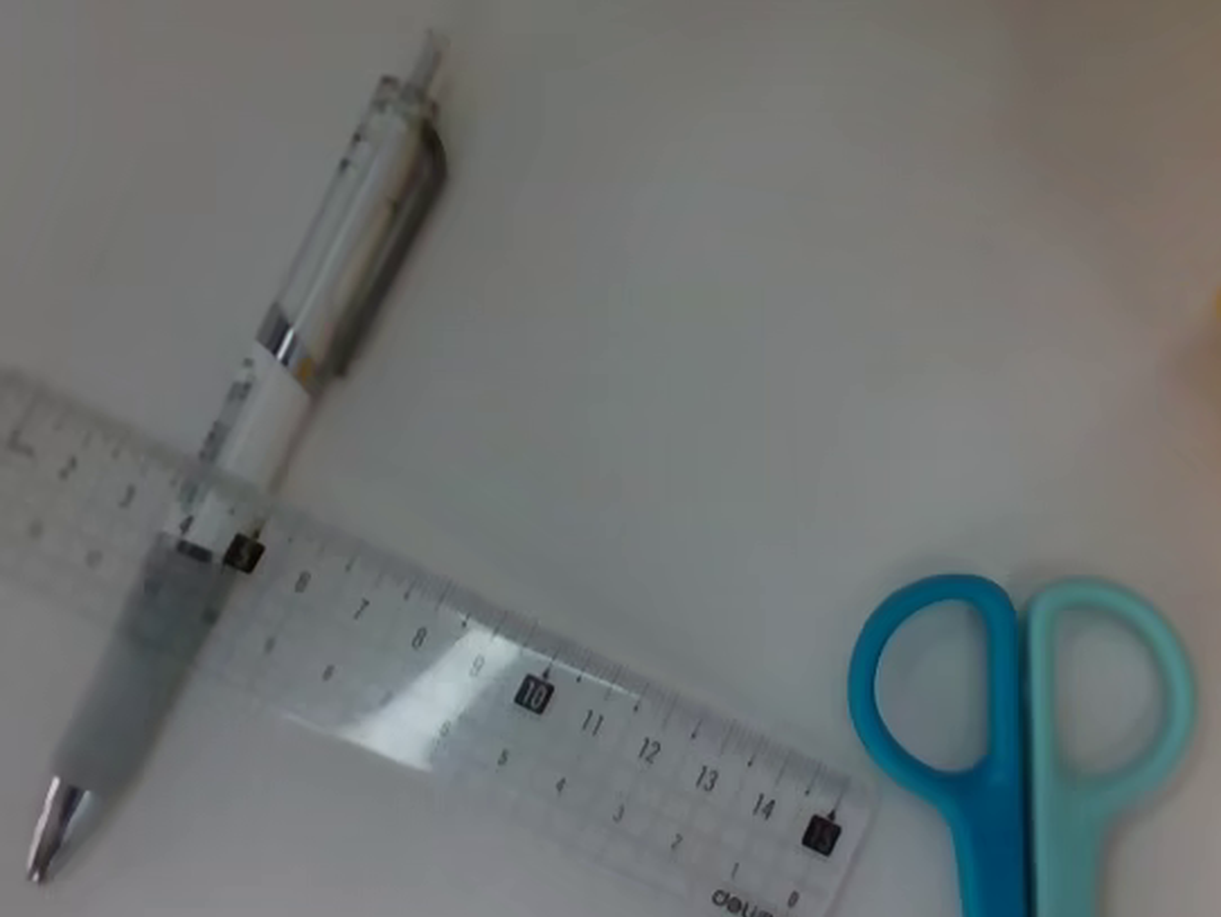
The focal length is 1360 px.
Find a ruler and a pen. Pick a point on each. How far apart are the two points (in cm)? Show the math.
Ruler: pixel (343, 638), depth ≈ 21.1 cm
Pen: pixel (388, 179), depth ≈ 22.2 cm
Gap in the image plane ≈ 7.4 cm
Depth gap = 22.2 - 21.1 = 1.1 cm
Distance = sqrt(gap in the image plane^2 + depth gap^2) = sqrt(7.4^2 + 1.1^2) = 7.5 cm
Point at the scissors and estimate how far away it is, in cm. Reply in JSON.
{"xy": [1028, 818], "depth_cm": 20.4}
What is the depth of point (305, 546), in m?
0.213
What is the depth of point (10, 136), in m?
0.237
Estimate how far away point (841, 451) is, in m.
0.217
